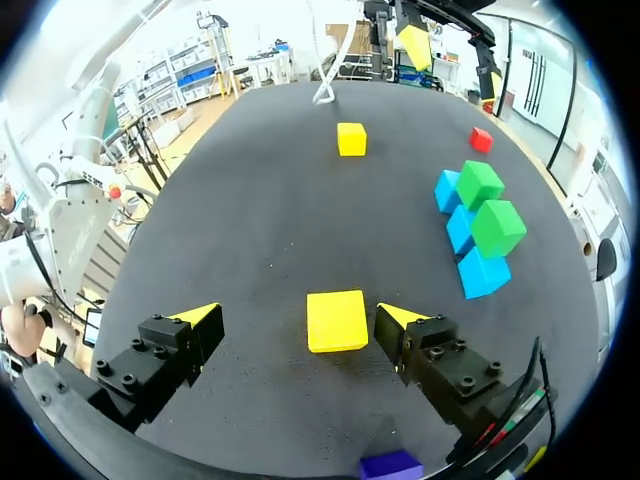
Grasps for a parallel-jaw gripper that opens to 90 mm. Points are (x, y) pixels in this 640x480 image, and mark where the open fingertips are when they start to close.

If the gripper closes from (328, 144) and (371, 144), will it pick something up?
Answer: Yes

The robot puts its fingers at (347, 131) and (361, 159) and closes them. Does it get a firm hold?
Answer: Yes

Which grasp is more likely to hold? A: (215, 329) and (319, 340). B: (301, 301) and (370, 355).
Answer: B

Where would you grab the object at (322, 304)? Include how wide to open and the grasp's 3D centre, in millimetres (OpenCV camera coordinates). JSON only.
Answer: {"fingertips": [[293, 331], [377, 325]], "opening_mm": 50, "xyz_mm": [18, 58, 116]}

